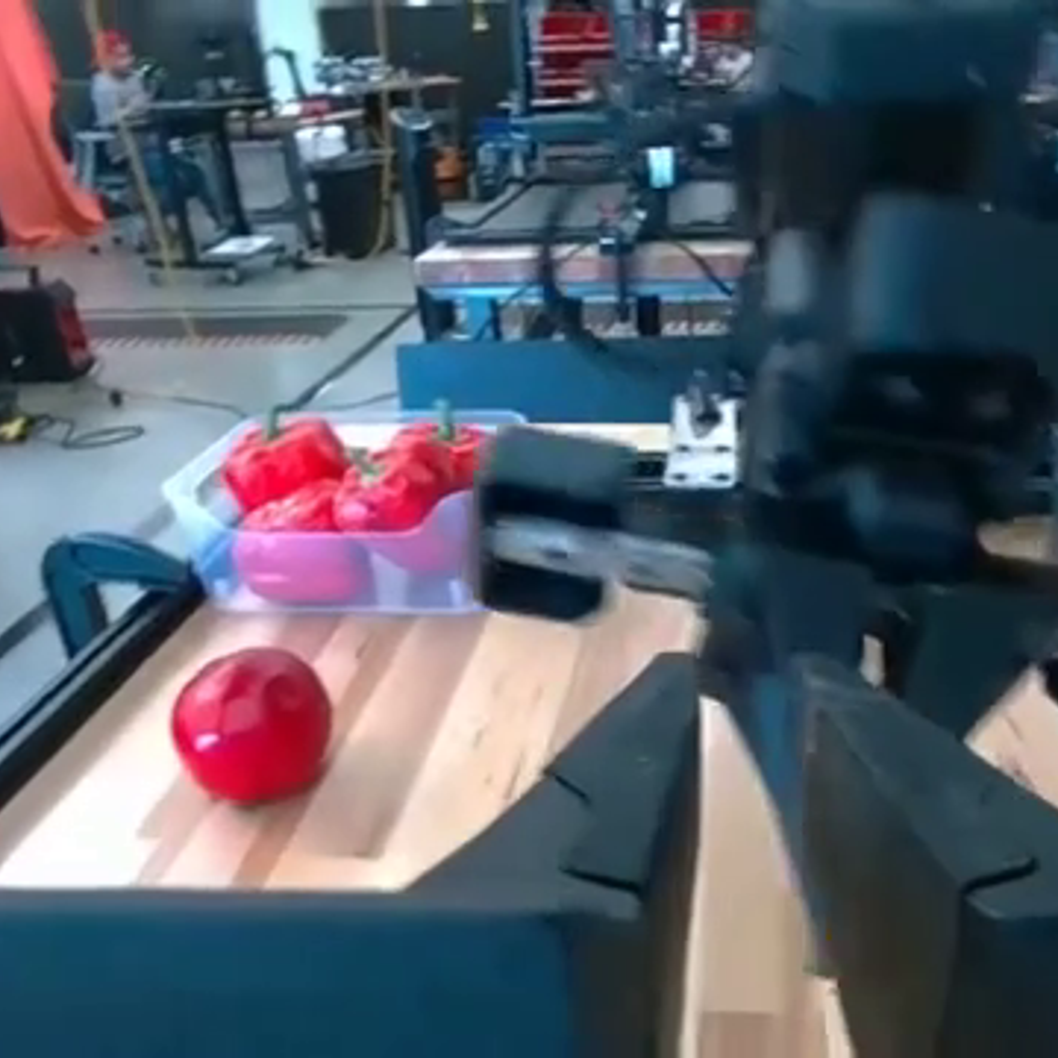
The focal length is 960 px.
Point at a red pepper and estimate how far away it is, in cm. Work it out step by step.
Position in the image: (286, 456)
Edge pixels: (222, 478), (337, 435)
Span in the image = √((337 - 222)² + (478 - 435)²) = 123 px
Physical span ≈ 7.5 cm
Depth = focal length · physical span / span in the image = 960 · 7.5 / 123 = 58.5 cm
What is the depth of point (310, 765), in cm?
42.5
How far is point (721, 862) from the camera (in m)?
0.39
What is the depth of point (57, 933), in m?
0.04
